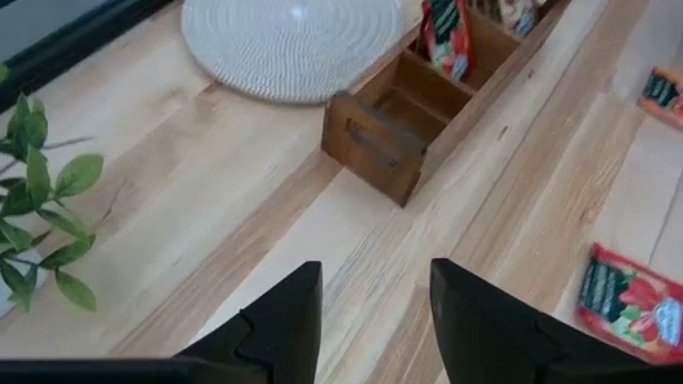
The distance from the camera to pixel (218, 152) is 0.312 m.
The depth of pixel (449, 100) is 0.320 m.
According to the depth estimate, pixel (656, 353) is 0.265 m from the camera.
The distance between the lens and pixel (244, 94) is 0.341 m.
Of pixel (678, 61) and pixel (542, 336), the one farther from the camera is pixel (678, 61).
